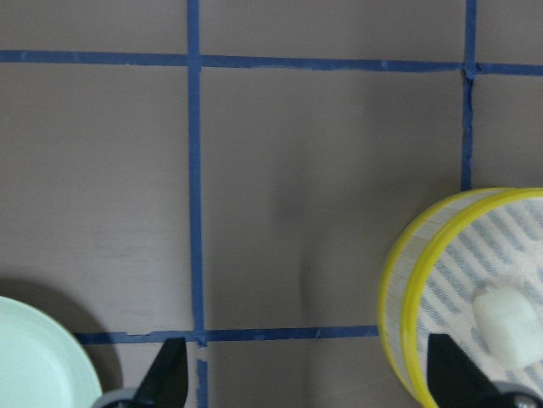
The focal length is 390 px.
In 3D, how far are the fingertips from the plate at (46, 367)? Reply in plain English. Distance from the fingertips to the plate: 286 mm.
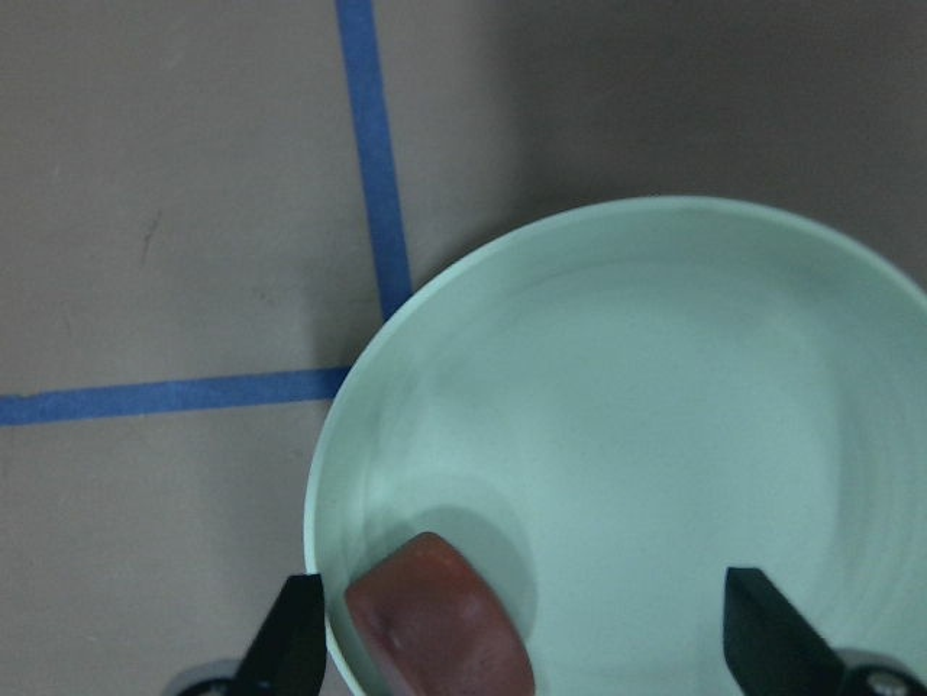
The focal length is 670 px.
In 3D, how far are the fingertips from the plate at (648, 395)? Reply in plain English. Distance from the fingertips to the plate: 76 mm.
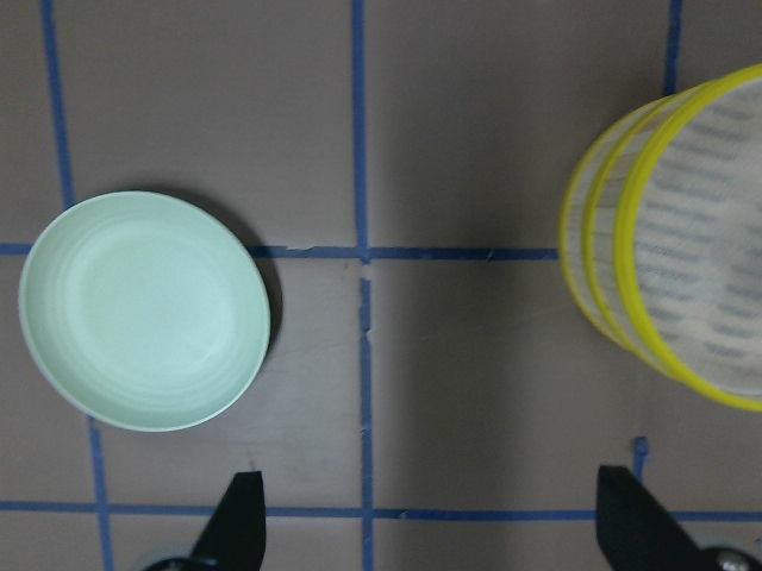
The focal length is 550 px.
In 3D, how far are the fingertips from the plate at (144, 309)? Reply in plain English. Distance from the fingertips to the plate: 379 mm.
